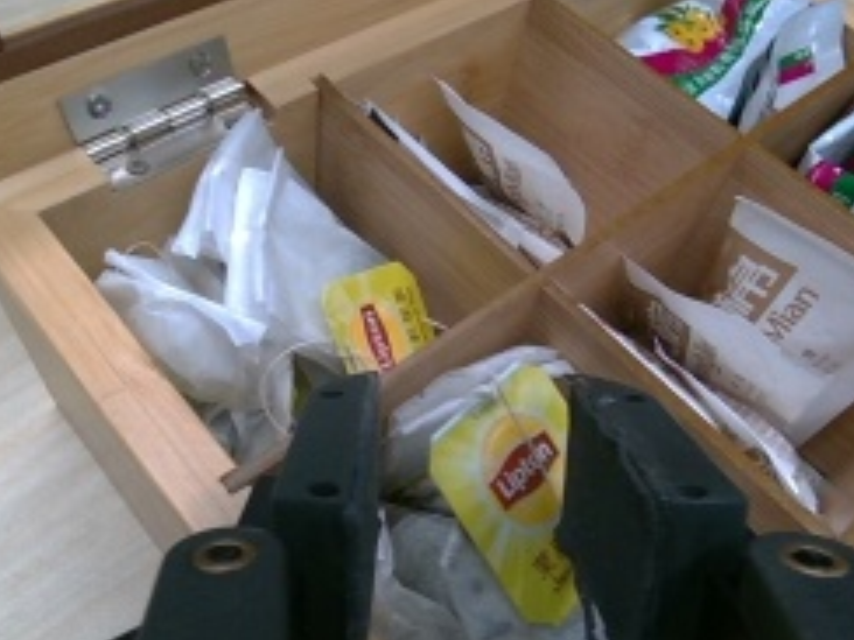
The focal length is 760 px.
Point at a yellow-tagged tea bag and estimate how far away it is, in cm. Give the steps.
Pixel: (498, 463)
Opposite edges: (497, 380), (506, 589)
Span in the image = √((506 - 497)² + (589 - 380)²) = 209 px
True span ≈ 2.9 cm
Depth = focal length × true span / span in the image = 760 × 2.9 / 209 = 10.5 cm
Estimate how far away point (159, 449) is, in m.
0.121
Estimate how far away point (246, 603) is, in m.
0.063
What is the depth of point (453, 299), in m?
0.171
